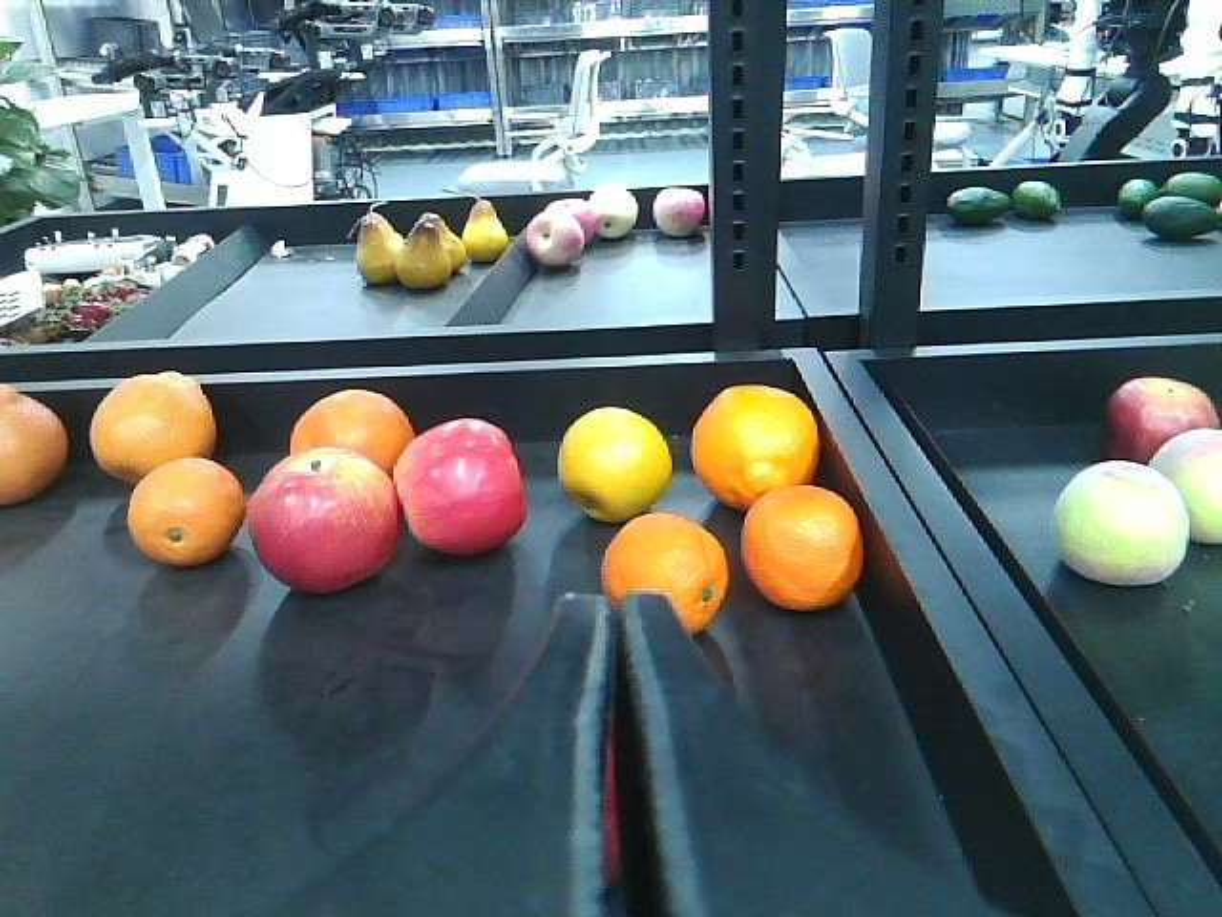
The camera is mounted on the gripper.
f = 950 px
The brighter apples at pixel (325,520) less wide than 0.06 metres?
Nope.
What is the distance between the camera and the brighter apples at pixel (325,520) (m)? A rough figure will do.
0.59
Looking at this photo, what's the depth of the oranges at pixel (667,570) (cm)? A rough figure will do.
53
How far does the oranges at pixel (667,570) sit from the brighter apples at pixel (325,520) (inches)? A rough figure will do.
9
